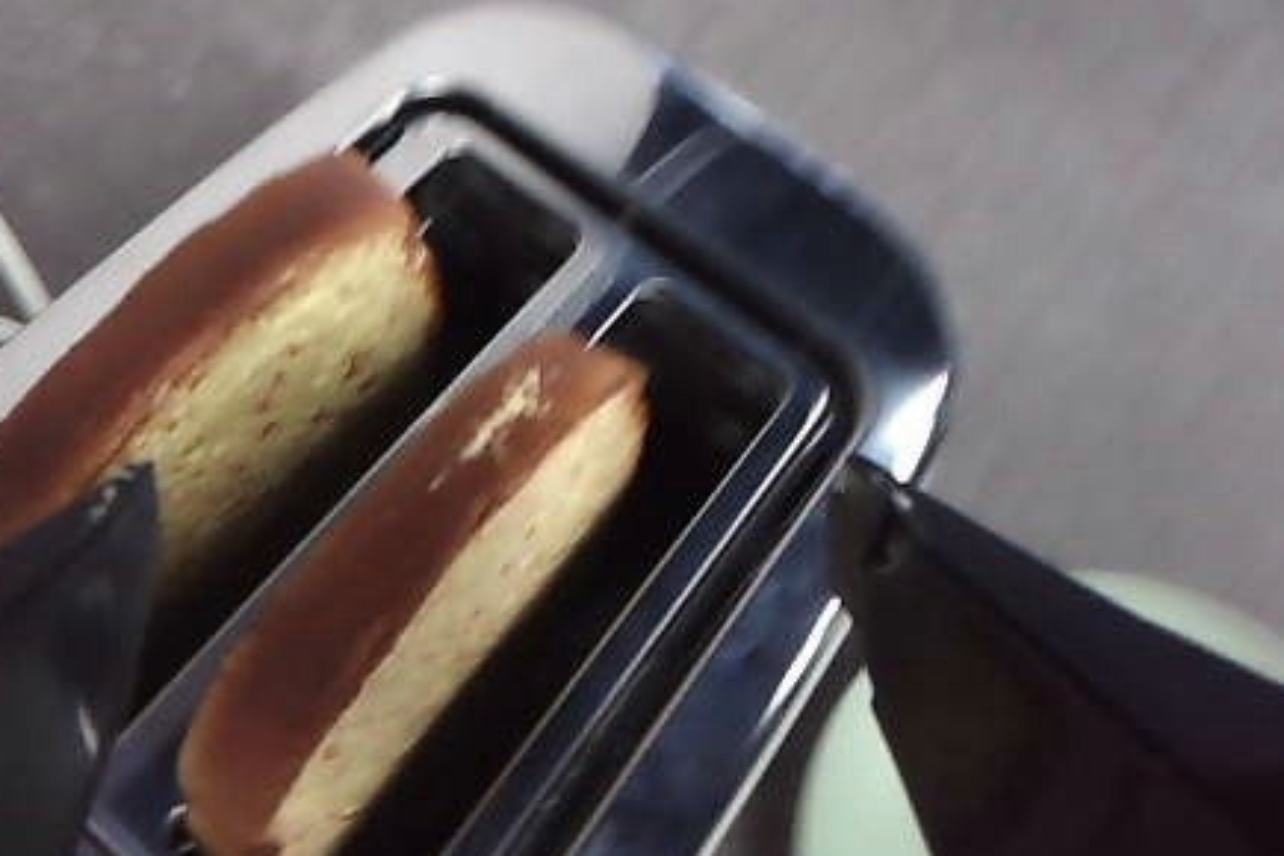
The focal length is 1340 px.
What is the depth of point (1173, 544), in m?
0.463
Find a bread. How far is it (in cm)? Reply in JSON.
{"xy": [405, 594], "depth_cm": 20.1}
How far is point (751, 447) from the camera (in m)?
0.271
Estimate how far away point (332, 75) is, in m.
0.530
